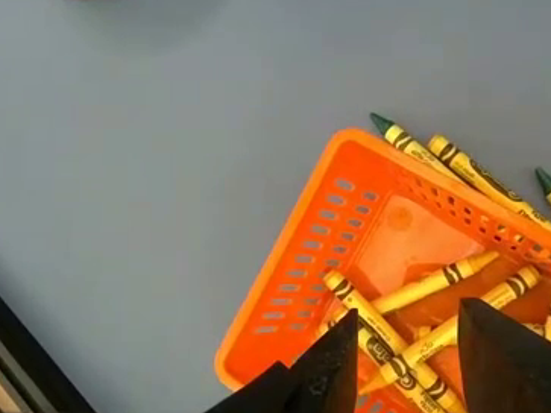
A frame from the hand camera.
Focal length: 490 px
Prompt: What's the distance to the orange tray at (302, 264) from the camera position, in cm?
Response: 20.9 centimetres

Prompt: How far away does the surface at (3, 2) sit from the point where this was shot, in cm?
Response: 35.5 centimetres

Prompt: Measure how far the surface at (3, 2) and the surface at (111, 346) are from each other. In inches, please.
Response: 9.2 inches

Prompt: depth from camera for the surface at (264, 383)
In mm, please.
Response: 67 millimetres

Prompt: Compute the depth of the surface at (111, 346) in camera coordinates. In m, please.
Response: 0.302 metres

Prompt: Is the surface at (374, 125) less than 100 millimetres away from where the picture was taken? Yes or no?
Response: no

